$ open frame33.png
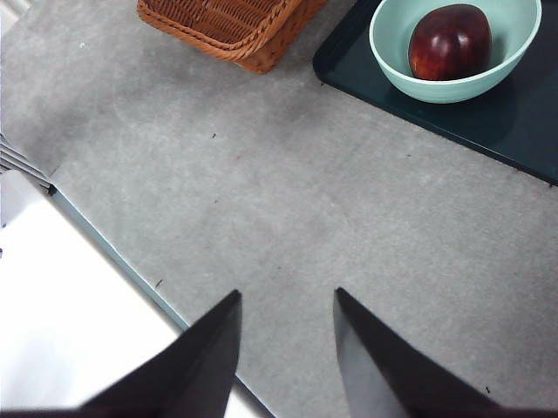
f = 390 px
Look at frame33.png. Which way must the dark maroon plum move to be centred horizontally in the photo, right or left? left
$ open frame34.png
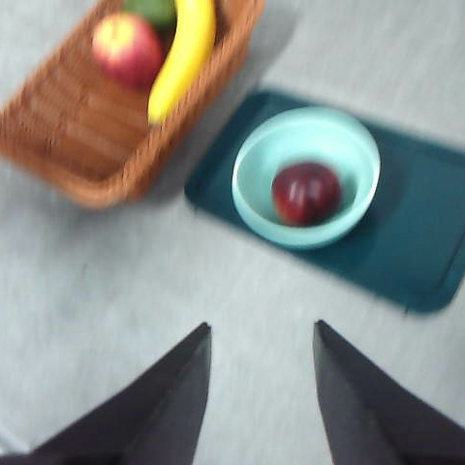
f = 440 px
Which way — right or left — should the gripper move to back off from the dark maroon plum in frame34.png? left
